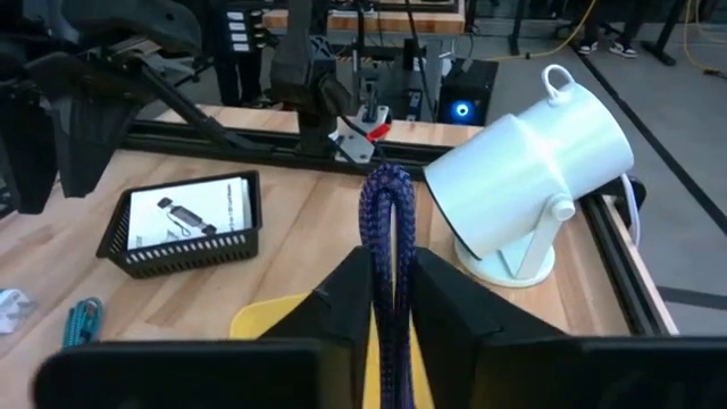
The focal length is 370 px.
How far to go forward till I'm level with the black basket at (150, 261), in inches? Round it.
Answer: Roughly 9 in ahead of the tips.
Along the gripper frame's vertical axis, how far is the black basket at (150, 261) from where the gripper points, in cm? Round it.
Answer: Move 13 cm down.
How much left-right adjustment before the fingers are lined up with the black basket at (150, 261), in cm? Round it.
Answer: Roughly 22 cm to the left.
